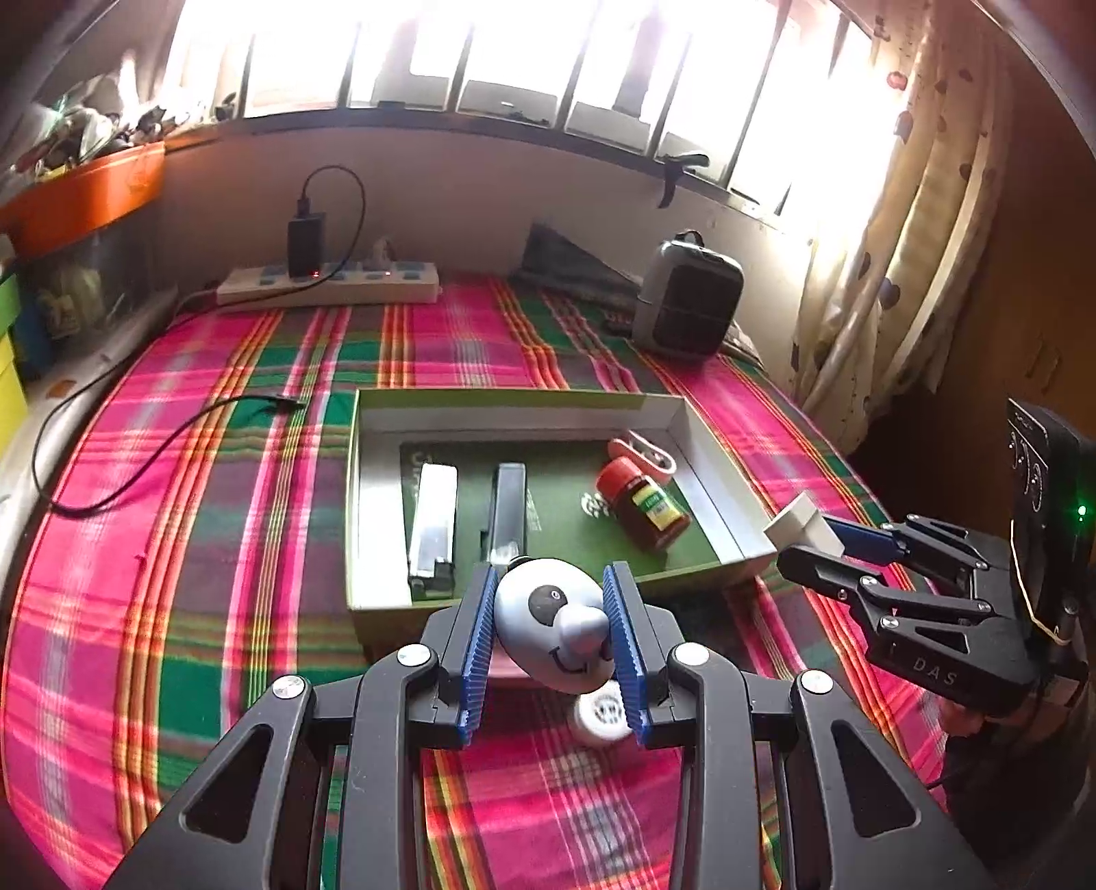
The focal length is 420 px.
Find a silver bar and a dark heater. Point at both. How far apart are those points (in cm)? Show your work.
Silver bar: pixel (433, 524), depth ≈ 21.0 cm
Dark heater: pixel (689, 301), depth ≈ 41.1 cm
Offset across the image ≈ 29.5 cm
Depth offset = 41.1 - 21.0 = 20.1 cm
Distance = √(offset across the image² + depth offset²) = √(29.5² + 20.1²) = 35.7 cm
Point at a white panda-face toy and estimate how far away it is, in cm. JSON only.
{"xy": [552, 626], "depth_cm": 10.2}
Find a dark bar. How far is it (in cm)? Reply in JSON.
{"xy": [509, 510], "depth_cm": 20.7}
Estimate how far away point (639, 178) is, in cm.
47.5
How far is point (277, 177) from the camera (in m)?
0.343
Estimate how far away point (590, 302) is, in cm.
53.2
